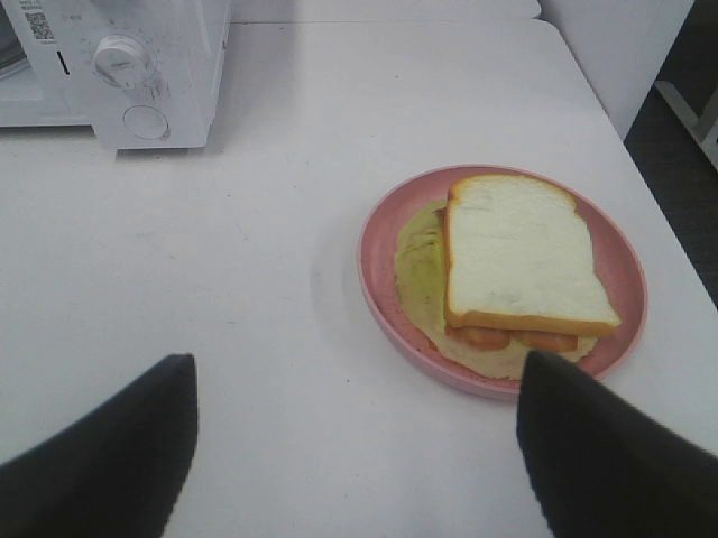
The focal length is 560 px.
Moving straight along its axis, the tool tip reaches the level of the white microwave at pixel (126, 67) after 34.7 cm.
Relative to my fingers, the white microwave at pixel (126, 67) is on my left.
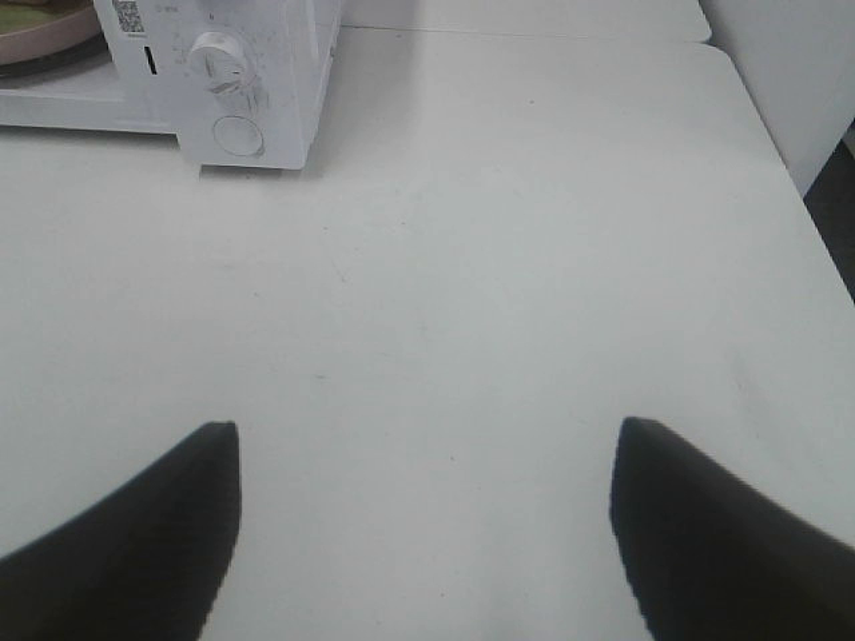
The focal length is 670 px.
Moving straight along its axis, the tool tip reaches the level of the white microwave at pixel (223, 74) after 36.0 cm.
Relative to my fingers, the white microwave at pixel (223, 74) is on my left.
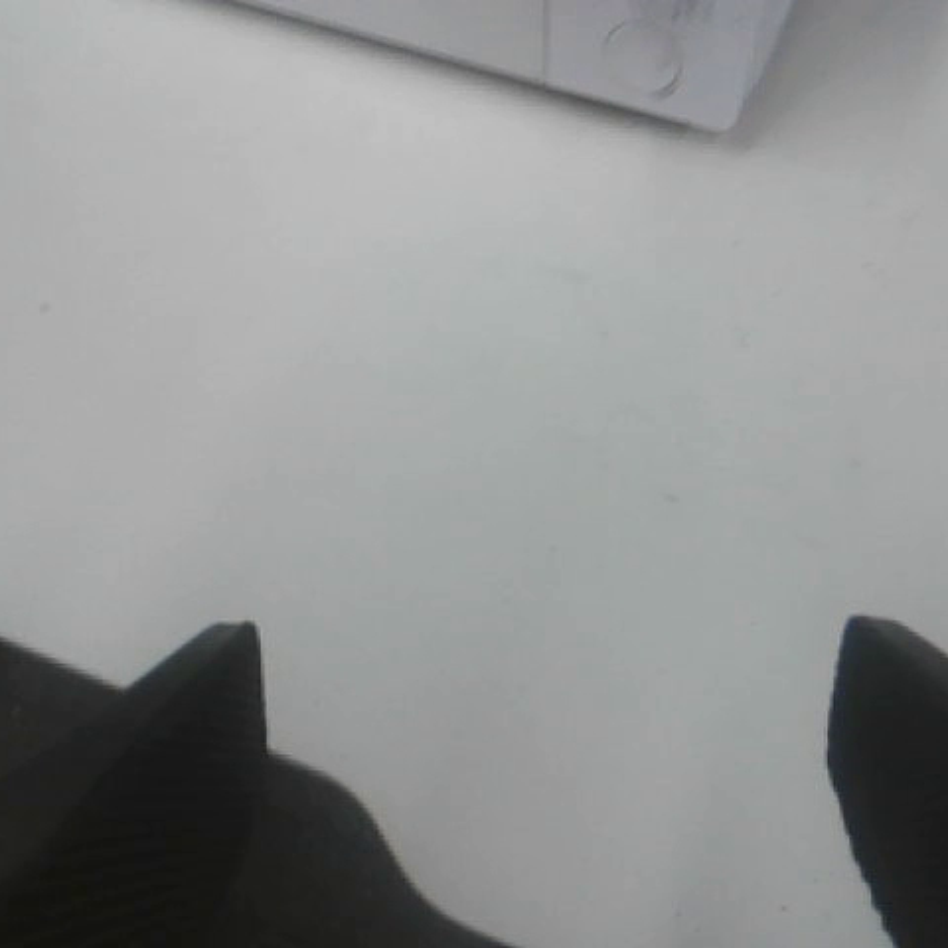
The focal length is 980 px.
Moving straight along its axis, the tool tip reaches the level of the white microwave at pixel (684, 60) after 36.6 cm.
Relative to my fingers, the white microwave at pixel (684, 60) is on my right.
